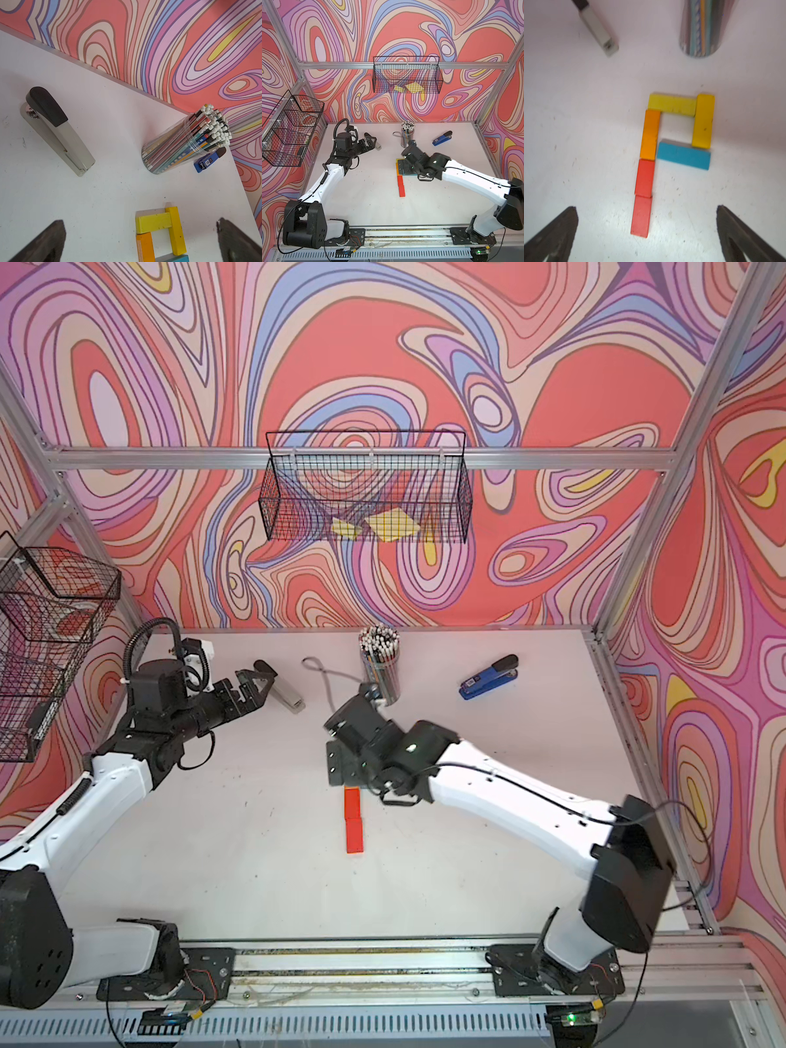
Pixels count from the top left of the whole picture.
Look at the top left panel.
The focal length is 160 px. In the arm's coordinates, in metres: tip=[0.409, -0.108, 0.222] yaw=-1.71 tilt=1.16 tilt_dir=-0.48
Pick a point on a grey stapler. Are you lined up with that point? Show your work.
Grey stapler: at (59, 132)
Spot straight below the gripper: (54, 241)
Offset right in the image: about -0.041 m (as if seen from straight overhead; perspective puts the point's pixel right of the landing spot)
Offset up in the image: about 0.134 m
Image right, in the arm's axes = (cos(yaw), sin(yaw)) = (cos(-1.71), sin(-1.71)) = (-0.139, -0.990)
Image up, in the arm's axes = (-sin(yaw), cos(yaw)) = (0.990, -0.139)
Move = offset right * image right + offset up * image up = -0.041 * (-0.139, -0.990) + 0.134 * (0.990, -0.139) = (0.138, 0.022) m
New position = tip + move = (0.409, -0.108) + (0.138, 0.022) = (0.547, -0.086) m
Distance to move = sqrt(0.138^2 + 0.022^2) = 0.140 m
Lined up (within 0.02 m)? 0.140 >= 0.02, so no
